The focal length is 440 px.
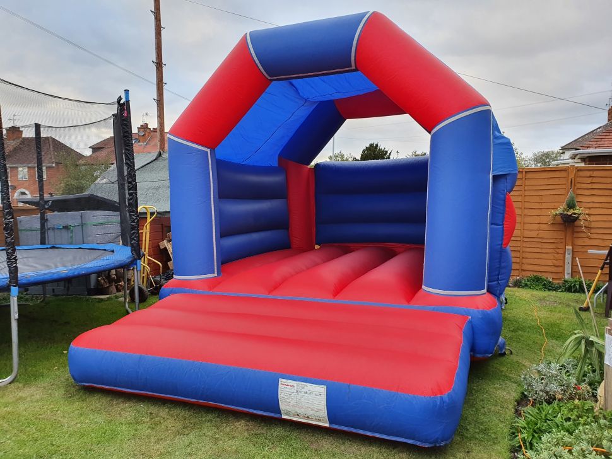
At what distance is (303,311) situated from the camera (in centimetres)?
220

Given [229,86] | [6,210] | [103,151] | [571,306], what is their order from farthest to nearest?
1. [571,306]
2. [103,151]
3. [229,86]
4. [6,210]

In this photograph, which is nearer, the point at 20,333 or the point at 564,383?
the point at 564,383

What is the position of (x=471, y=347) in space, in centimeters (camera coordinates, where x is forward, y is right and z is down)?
(211, 80, 57)

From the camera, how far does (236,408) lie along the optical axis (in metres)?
1.74

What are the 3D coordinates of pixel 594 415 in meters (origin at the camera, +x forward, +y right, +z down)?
(1.53, 1.01, 0.65)

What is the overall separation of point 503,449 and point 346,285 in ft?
3.97

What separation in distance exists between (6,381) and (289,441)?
1455 millimetres

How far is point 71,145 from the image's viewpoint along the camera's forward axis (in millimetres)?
3072

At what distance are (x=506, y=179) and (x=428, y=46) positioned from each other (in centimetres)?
89

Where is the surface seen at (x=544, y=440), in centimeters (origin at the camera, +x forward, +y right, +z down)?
(147, 80, 71)

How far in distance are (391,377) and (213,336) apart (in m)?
0.78

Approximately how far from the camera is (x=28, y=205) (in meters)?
3.12

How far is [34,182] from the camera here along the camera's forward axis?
3.02 m

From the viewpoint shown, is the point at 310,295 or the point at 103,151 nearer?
the point at 310,295

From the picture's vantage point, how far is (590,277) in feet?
15.7

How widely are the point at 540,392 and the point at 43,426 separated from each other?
2.07 meters

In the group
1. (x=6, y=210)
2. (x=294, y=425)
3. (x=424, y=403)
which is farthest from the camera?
(x=6, y=210)

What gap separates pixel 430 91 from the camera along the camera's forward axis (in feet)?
7.24

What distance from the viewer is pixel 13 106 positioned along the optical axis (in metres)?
2.49

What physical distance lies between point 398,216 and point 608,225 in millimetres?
2493

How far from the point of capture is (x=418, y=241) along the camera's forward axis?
3928 millimetres
